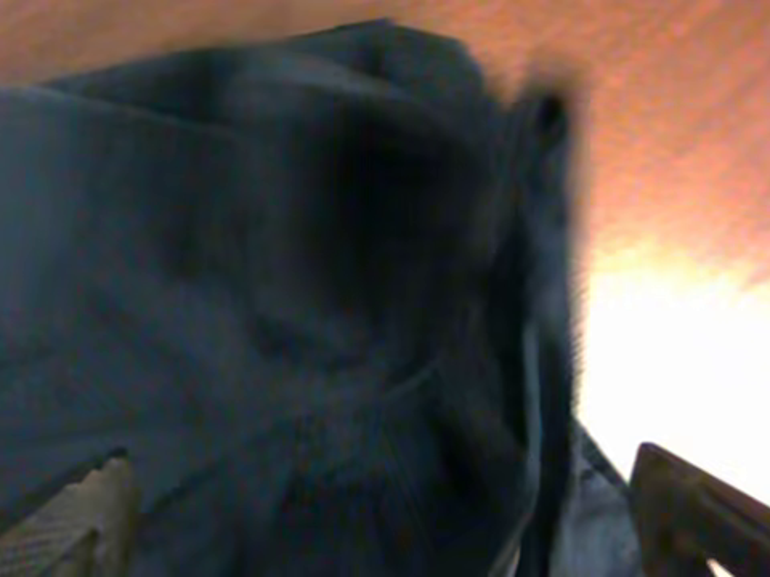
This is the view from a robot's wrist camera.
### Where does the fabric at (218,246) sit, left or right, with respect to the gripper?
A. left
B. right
A.

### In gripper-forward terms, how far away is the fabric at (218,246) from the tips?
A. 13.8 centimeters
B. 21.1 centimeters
A.

